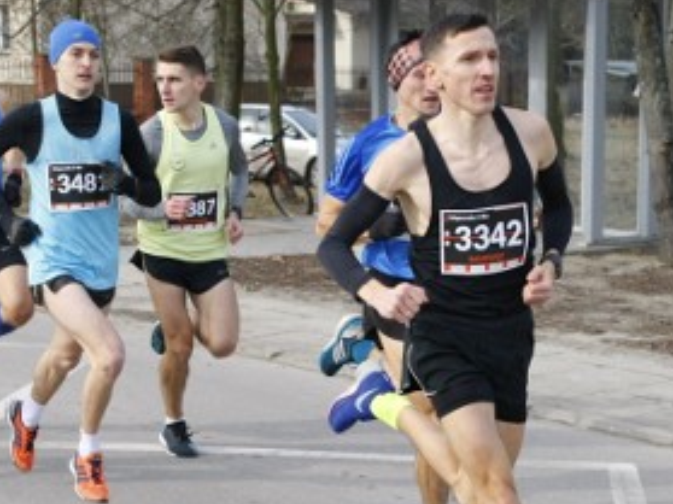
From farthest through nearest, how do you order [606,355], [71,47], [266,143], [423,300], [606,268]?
[266,143]
[606,268]
[606,355]
[71,47]
[423,300]

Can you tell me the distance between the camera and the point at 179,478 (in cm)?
800

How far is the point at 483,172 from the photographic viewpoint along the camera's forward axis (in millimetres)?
5084

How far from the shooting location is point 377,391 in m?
7.22

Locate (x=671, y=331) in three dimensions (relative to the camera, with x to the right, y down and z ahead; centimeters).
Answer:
(234, 55, 1238)

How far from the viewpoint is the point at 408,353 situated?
17.1 feet

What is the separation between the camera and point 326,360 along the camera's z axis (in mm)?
8374

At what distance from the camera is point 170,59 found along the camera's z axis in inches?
313

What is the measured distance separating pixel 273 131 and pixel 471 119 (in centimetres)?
2123

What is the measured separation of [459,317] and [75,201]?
280 cm

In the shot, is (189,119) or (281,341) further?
(281,341)

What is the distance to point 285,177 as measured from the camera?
73.9 feet

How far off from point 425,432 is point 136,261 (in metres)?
3.09

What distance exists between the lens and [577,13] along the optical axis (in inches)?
692

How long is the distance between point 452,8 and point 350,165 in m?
12.1

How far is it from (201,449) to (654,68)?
27.2ft

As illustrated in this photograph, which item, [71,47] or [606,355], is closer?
[71,47]

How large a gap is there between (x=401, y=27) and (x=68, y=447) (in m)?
11.6

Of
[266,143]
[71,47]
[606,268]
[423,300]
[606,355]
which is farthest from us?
[266,143]

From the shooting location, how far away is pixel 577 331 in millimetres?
12442

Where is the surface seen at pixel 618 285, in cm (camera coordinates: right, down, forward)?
(236, 28, 1489)

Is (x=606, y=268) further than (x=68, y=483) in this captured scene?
Yes

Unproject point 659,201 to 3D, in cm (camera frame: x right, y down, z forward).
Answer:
(287, -45, 1582)
